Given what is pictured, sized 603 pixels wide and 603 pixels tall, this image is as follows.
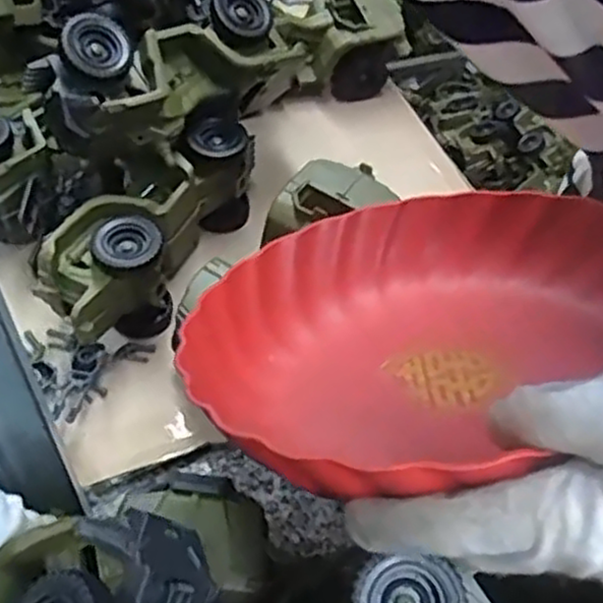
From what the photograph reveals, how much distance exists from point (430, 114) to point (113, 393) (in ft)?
2.843

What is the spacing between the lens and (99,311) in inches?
18.60

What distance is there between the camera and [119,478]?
1.506 feet

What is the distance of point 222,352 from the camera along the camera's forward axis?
0.380m

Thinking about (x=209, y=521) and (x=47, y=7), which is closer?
(x=209, y=521)

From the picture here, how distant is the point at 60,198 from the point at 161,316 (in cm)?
10.7

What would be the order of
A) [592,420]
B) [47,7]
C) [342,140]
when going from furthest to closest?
1. [342,140]
2. [47,7]
3. [592,420]

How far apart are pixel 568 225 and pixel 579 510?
239 millimetres

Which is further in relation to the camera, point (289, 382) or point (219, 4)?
point (219, 4)

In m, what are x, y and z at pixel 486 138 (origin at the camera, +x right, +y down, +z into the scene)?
(0.259, -0.228, 1.043)

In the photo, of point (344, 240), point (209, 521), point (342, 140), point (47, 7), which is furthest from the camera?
point (342, 140)

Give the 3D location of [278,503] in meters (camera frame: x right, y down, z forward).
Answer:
(-0.015, 0.126, 0.461)

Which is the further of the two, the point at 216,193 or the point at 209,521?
the point at 216,193

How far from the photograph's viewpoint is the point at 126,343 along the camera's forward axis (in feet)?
1.667

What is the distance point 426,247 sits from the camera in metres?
0.452

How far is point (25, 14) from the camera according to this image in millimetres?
565

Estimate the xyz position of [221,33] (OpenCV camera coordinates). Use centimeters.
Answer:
(-5.6, -18.6, 51.8)

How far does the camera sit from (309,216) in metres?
0.503

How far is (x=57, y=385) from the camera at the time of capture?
1.587 ft

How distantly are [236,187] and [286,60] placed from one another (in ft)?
0.321

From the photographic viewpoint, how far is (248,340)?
404mm

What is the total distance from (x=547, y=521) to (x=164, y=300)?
0.335 metres
